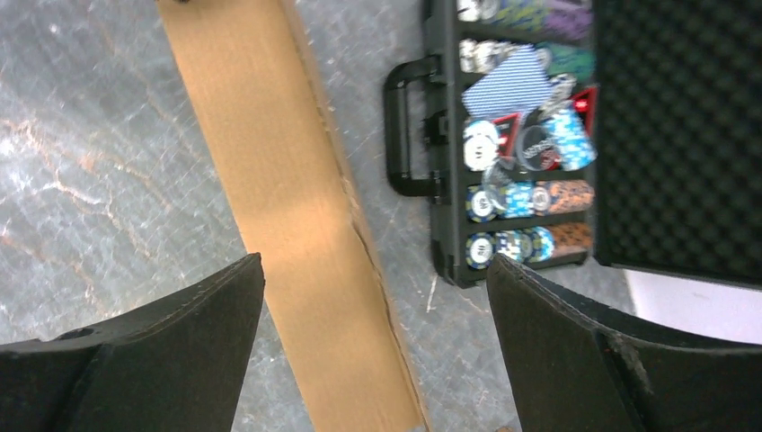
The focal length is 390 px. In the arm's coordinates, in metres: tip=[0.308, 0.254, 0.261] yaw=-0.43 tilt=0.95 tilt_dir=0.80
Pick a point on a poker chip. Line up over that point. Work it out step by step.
Poker chip: pixel (480, 243)
Spot straight below the gripper: (327, 247)
Gap right in the picture ≈ 0.210 m
Gap up in the picture ≈ -0.015 m
Picture right, in the arm's axes = (cos(yaw), sin(yaw)) = (cos(-0.43), sin(-0.43)) = (0.909, -0.417)
Picture up, in the arm's axes = (-sin(yaw), cos(yaw)) = (0.417, 0.909)
Move = gap right × picture right + gap up × picture up = 0.210 × (0.909, -0.417) + (-0.015) × (0.417, 0.909) = (0.185, -0.101) m
Target = tip + move = (0.308, 0.254) + (0.185, -0.101) = (0.493, 0.153) m
Distance to move = √(0.185² + (-0.101)²) = 0.211 m
Lined up before moving (within 0.02 m)? 0.211 ≥ 0.02, so no
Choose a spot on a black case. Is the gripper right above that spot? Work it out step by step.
Black case: pixel (678, 49)
Spot straight below the gripper: (327, 247)
Gap right in the picture ≈ 0.369 m
Gap up in the picture ≈ 0.180 m
Picture right, in the arm's axes = (cos(yaw), sin(yaw)) = (cos(-0.43), sin(-0.43)) = (0.909, -0.417)
Picture up, in the arm's axes = (-sin(yaw), cos(yaw)) = (0.417, 0.909)
Move = gap right × picture right + gap up × picture up = 0.369 × (0.909, -0.417) + 0.180 × (0.417, 0.909) = (0.410, 0.010) m
Target = tip + move = (0.308, 0.254) + (0.410, 0.010) = (0.718, 0.264) m
Distance to move = √(0.410² + 0.010²) = 0.410 m
Lined up (within 0.02 m)? 0.410 ≥ 0.02, so no
